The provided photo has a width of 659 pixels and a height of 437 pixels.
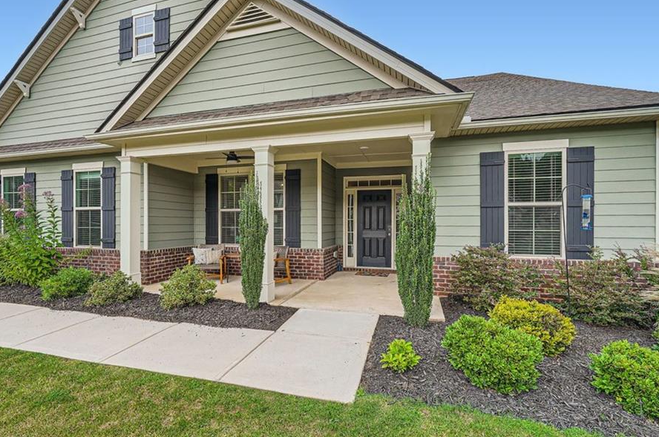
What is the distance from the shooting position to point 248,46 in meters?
6.06

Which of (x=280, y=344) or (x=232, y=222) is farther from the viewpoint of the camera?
(x=232, y=222)

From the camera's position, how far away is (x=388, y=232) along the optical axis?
8737 mm

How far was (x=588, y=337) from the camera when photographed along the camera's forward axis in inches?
160

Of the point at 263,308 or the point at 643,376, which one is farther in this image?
the point at 263,308

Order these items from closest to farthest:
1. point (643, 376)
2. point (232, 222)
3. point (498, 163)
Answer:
point (643, 376), point (498, 163), point (232, 222)

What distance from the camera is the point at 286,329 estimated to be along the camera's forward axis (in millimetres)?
4379

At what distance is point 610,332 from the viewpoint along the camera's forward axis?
433cm

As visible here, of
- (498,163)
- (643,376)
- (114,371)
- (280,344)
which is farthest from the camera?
(498,163)

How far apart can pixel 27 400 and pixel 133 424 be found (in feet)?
3.69

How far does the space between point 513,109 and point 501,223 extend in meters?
1.98

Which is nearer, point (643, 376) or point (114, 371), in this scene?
point (643, 376)

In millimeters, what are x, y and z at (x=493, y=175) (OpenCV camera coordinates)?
(2869, -745, 5802)

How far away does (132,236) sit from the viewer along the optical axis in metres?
6.49

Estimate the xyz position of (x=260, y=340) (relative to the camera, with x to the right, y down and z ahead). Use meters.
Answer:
(-0.86, 1.53, 3.99)

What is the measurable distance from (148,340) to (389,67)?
513cm

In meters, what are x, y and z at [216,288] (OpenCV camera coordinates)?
(-2.13, 1.32, 6.01)

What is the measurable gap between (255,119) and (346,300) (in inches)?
137

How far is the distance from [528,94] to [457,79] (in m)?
3.09

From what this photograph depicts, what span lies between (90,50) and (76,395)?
29.2 feet

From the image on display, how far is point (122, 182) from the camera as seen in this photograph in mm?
6379

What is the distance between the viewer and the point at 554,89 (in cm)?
664

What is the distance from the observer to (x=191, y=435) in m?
2.25
